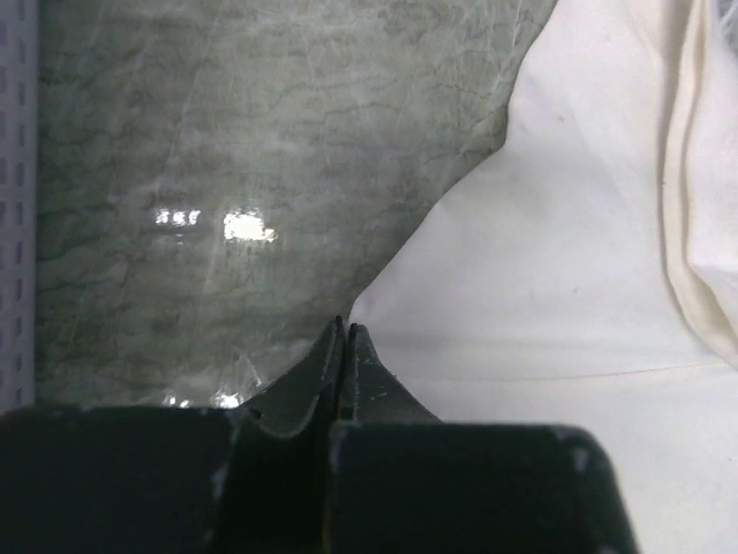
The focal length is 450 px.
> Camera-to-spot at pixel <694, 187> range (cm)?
16.2
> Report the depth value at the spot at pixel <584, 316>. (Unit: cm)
16.5
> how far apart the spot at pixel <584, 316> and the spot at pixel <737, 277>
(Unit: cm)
5.9
